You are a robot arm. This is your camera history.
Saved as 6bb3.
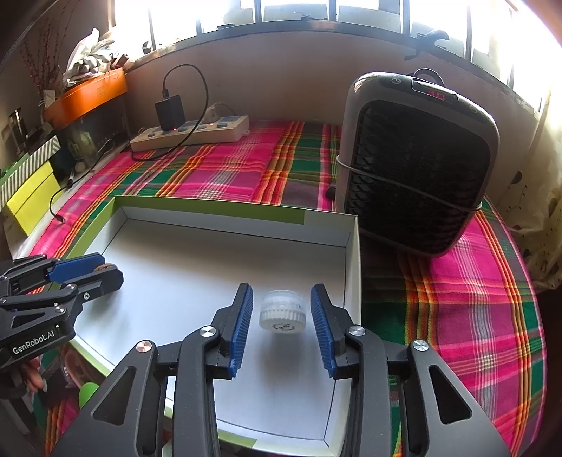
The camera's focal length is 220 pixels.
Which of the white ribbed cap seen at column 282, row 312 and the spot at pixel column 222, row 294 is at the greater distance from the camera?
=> spot at pixel column 222, row 294
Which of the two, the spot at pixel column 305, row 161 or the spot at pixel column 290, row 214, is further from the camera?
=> spot at pixel column 305, row 161
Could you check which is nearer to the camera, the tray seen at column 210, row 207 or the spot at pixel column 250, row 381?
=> spot at pixel column 250, row 381
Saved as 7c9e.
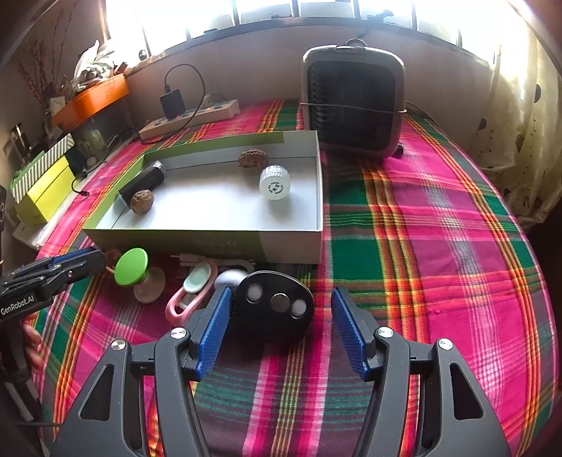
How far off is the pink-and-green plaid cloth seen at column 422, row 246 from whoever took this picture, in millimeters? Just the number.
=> 147
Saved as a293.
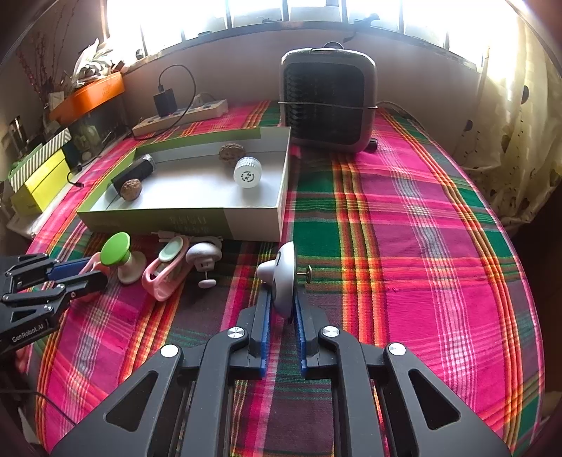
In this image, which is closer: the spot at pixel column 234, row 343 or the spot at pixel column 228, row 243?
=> spot at pixel column 234, row 343
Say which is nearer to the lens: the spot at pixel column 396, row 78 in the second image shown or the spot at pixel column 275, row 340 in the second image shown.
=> spot at pixel column 275, row 340 in the second image shown
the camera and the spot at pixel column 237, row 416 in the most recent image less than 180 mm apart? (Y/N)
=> Y.
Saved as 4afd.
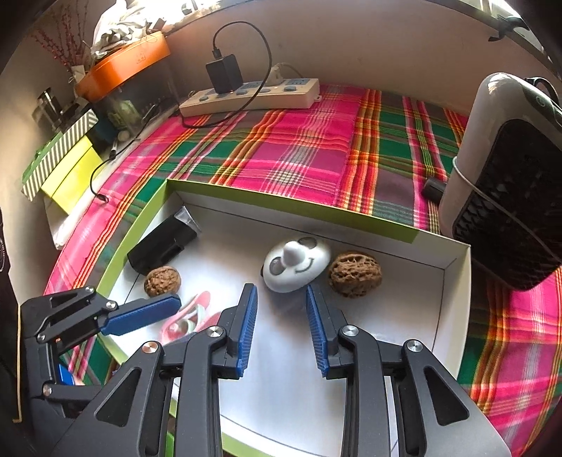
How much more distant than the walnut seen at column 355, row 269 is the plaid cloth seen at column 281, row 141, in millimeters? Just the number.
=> 122
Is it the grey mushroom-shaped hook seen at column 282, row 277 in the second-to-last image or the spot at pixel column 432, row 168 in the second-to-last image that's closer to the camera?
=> grey mushroom-shaped hook seen at column 282, row 277 in the second-to-last image
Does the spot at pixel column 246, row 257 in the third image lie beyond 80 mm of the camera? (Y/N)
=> Y.
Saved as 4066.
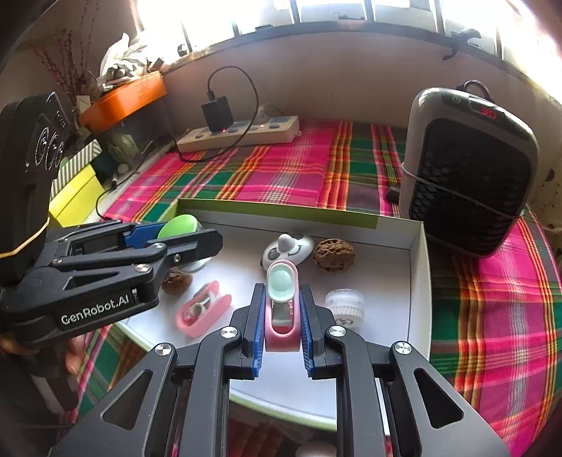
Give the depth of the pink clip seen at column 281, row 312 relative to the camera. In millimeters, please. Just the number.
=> 106
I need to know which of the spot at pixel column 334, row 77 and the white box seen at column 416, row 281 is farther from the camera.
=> spot at pixel column 334, row 77
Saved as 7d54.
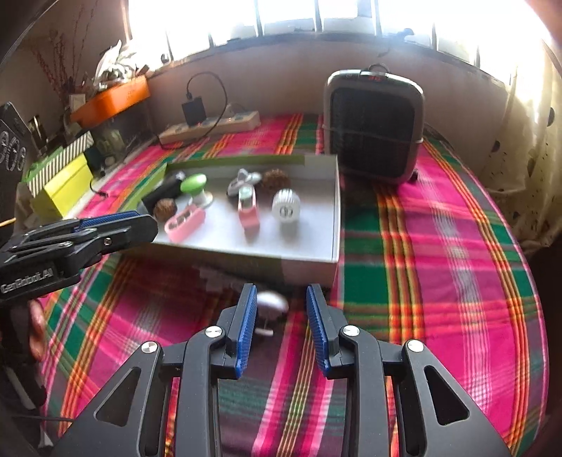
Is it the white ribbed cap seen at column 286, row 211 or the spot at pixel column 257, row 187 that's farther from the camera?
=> spot at pixel column 257, row 187
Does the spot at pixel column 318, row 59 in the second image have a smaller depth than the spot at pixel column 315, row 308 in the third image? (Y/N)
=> N.
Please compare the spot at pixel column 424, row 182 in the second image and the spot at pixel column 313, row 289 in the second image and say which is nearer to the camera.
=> spot at pixel column 313, row 289 in the second image
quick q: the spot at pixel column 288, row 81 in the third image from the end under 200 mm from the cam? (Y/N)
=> N.
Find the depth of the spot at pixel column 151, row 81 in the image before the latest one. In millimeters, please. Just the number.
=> 356
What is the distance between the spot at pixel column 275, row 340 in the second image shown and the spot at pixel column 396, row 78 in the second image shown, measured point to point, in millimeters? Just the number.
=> 247
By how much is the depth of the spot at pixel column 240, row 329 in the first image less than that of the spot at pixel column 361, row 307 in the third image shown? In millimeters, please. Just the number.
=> 45
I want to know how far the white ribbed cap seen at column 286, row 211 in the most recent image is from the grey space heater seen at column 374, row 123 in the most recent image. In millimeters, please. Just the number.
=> 136
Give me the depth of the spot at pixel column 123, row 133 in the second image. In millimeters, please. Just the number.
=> 476
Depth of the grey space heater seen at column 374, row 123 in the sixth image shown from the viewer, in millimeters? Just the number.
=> 192
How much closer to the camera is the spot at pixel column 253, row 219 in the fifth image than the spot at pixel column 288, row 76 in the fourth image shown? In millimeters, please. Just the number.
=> 105
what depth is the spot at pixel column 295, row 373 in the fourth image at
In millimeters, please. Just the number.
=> 109
